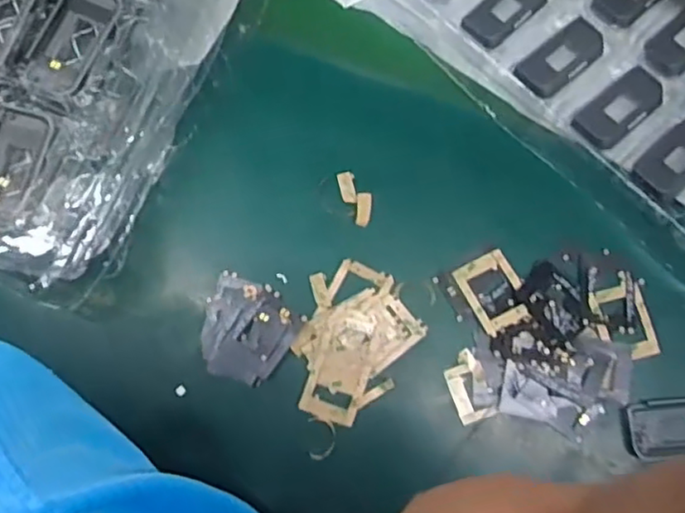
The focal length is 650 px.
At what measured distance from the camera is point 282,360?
1.513 ft

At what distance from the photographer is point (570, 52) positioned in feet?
1.691

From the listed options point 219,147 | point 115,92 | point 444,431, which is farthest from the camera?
point 219,147

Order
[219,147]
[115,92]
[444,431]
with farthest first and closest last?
[219,147] → [444,431] → [115,92]

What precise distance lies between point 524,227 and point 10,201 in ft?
1.133

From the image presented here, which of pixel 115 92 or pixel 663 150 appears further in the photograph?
pixel 663 150

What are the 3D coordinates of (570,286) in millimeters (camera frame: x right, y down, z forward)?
(165, 22, 471)

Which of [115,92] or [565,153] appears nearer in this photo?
[115,92]

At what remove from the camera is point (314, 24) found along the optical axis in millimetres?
519

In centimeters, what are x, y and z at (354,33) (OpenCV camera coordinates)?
(1.0, -17.8, 52.0)

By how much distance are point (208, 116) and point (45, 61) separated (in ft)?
0.421

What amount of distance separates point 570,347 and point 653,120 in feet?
0.615

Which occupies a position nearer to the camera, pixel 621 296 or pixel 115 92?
pixel 115 92

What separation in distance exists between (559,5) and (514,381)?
307mm

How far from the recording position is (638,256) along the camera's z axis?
0.477m

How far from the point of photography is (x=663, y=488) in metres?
0.476

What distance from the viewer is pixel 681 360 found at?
1.513 ft

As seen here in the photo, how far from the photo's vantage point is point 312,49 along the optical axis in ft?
1.662

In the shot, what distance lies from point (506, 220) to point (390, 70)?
14.7 cm

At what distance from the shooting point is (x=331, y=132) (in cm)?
50.0

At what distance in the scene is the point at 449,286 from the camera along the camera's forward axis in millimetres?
474

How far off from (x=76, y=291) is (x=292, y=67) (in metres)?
0.230

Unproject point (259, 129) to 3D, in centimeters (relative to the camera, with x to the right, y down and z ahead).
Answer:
(-6.4, -9.9, 50.5)
